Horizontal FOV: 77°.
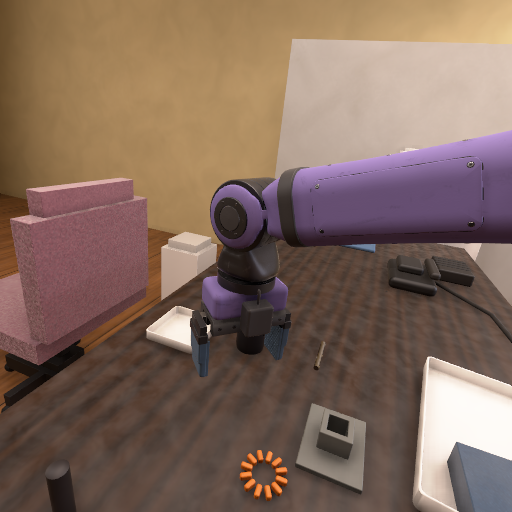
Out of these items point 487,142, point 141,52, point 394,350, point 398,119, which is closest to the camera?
point 487,142

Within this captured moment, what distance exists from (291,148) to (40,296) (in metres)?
1.75

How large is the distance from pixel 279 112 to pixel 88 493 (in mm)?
3028

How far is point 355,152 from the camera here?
6.816 ft

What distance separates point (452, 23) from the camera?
2.33m

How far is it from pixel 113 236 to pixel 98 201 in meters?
0.15

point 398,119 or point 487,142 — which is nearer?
point 487,142

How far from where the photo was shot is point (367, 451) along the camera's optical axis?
0.53 meters

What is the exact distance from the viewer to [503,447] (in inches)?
22.12

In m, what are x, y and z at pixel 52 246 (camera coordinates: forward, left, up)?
(0.996, 0.635, 0.030)

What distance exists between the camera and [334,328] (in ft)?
2.85

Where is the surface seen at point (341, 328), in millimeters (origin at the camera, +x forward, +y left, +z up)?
(872, -233, -198)

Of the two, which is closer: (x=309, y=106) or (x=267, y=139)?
(x=309, y=106)

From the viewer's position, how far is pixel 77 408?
547mm

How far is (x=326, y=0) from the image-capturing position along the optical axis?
8.377 ft

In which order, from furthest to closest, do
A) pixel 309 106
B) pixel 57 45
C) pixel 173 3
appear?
pixel 57 45, pixel 173 3, pixel 309 106

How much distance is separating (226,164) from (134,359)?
2842 millimetres

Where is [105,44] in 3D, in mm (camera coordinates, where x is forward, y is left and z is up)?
(3329, 1568, 2204)

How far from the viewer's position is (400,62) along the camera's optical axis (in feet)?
6.07

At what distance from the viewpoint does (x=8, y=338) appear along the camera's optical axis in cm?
109.5

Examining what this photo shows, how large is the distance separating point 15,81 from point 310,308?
482.9 centimetres

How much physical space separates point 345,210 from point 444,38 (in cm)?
295.1

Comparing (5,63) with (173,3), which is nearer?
(173,3)
